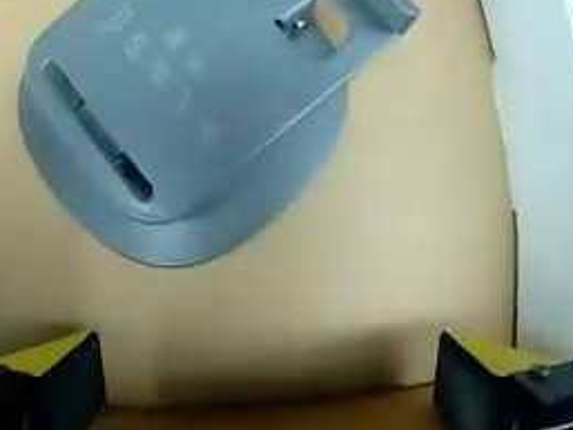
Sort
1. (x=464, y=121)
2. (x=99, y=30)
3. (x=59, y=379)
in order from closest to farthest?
(x=59, y=379) < (x=99, y=30) < (x=464, y=121)

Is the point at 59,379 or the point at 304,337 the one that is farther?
the point at 304,337

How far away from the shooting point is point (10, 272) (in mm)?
120

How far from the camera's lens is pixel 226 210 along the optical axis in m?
0.12

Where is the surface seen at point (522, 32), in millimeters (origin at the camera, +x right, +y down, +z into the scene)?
(67, -50, 113)

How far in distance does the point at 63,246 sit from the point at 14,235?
0.054 feet

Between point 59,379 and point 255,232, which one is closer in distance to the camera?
point 59,379

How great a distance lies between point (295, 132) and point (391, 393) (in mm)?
79

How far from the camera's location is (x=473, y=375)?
85 millimetres

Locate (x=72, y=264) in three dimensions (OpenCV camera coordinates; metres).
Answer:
(-0.060, 0.015, 0.122)

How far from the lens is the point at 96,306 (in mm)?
122

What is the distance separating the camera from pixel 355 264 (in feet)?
0.42

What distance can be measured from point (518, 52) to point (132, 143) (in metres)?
0.11

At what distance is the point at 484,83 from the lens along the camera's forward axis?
129mm

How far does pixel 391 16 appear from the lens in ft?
0.36

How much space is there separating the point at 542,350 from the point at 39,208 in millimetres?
151

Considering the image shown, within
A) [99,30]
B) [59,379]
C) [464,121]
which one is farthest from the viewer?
[464,121]

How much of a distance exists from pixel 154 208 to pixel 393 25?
0.08 meters

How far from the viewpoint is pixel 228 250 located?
12.4 centimetres

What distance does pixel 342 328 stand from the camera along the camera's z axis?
0.414 feet

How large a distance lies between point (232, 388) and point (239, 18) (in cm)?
9.9

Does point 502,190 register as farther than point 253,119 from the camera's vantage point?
Yes

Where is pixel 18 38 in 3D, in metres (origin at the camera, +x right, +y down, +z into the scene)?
(-0.082, -0.053, 0.119)
